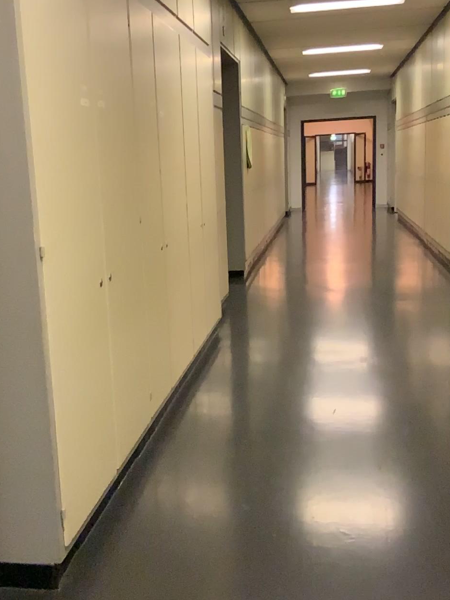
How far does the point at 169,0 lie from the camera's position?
14.7ft

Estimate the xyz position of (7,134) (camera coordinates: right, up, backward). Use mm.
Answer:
(-659, 502, -2293)

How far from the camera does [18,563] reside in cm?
255

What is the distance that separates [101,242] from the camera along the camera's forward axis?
300 cm

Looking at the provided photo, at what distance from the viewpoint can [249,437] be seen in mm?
3882

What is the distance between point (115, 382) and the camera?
10.5 ft

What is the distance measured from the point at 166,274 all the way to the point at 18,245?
1942 millimetres

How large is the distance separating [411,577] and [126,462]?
1.44 m

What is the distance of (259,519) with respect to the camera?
3.02 m

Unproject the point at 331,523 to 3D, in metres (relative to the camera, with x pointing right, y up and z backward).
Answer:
(0.41, -0.85, -2.97)

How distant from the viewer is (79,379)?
273cm

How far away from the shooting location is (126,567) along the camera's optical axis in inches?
106

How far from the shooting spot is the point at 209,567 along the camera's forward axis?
8.79ft

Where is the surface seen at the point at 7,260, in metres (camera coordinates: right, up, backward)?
(-0.68, 0.12, -2.36)

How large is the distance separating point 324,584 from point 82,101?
188cm
